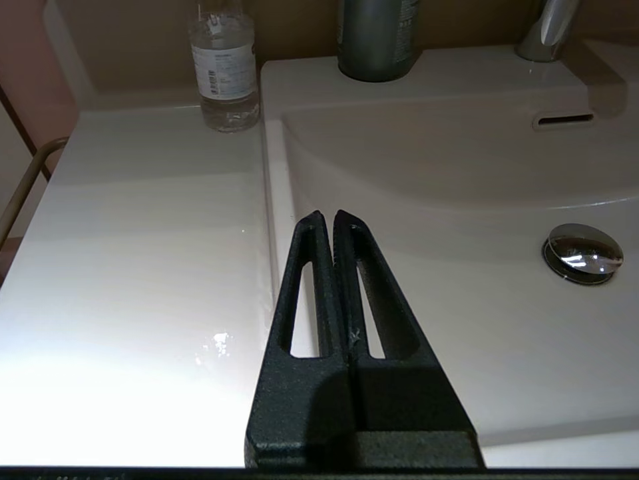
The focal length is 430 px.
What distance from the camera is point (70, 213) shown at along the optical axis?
1.234ft

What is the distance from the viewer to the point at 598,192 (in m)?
0.49

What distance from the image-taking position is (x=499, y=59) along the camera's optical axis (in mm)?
478

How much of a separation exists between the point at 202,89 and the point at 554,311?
1.332 feet

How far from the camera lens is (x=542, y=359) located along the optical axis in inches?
14.43

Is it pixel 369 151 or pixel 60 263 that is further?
pixel 369 151

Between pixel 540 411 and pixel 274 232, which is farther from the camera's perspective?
pixel 540 411

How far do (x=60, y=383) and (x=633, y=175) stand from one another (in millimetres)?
579

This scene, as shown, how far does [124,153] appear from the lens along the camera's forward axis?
0.44 meters

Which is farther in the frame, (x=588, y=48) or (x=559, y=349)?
(x=588, y=48)

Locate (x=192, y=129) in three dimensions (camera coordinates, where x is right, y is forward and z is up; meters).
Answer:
(-0.143, 0.476, 0.124)

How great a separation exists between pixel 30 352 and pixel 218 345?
0.13 meters

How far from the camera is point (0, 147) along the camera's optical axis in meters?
0.51

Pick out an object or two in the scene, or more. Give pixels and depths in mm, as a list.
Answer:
- counter [144,267]: 338 mm
- drain plug [583,251]: 434 mm

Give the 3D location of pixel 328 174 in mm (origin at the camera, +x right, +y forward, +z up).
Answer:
(8, 440, 67)

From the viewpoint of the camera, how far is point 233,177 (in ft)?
1.38

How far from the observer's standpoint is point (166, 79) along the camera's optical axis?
0.48m

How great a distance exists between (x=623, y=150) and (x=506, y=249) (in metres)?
0.17
